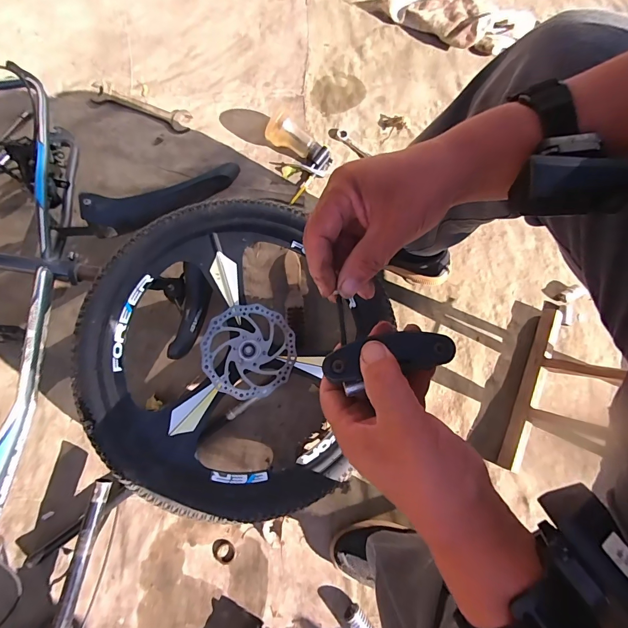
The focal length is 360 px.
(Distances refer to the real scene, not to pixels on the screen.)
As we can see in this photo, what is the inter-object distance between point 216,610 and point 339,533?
25.5 cm

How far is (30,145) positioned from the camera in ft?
2.225

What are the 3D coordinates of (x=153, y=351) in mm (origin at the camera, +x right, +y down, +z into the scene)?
(-339, 80, 762)

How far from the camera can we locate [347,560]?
0.619 meters

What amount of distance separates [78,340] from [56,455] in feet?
0.998

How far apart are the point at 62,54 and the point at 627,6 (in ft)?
4.567

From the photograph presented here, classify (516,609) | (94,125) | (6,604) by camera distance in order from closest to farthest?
1. (516,609)
2. (6,604)
3. (94,125)

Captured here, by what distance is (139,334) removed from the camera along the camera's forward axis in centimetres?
75.5

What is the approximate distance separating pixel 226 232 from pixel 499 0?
0.908m

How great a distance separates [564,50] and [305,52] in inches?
32.94

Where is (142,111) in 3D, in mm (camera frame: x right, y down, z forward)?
(-414, -488, 874)

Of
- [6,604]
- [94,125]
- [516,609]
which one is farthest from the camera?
[94,125]

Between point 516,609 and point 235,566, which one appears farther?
point 235,566

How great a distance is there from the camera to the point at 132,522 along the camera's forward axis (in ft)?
2.195

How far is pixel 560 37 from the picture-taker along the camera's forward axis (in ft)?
0.958

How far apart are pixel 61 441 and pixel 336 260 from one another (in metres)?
0.721

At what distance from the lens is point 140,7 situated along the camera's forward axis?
95.6cm

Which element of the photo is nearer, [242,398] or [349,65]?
[242,398]

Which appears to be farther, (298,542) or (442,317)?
(442,317)

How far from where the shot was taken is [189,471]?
574 mm

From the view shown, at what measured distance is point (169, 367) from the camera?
2.409 ft

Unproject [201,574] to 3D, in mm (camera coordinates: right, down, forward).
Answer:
(-202, 468, 650)

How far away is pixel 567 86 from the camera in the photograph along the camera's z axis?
0.241 meters
